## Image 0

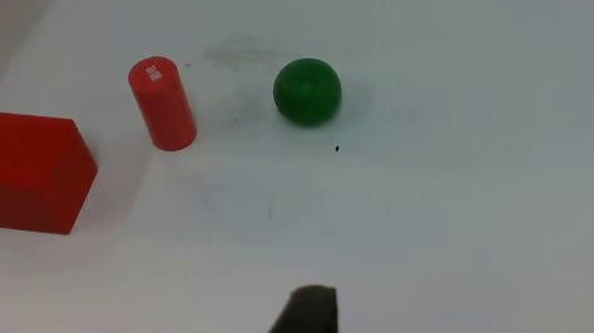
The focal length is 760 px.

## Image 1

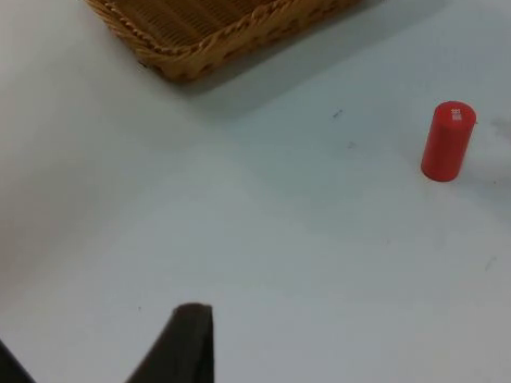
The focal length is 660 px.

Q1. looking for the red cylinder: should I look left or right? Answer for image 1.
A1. Right.

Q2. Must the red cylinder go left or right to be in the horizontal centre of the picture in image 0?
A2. Right.

